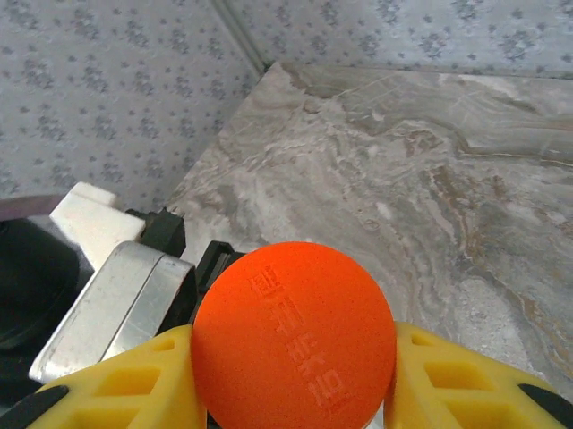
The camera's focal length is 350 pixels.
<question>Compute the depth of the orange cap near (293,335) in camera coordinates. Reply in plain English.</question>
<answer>78 mm, roughly.</answer>
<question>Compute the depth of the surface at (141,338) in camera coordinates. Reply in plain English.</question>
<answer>88 mm, roughly.</answer>
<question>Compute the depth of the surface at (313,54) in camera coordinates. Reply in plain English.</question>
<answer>719 mm, roughly.</answer>
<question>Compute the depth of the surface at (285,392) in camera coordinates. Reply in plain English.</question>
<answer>74 mm, roughly.</answer>
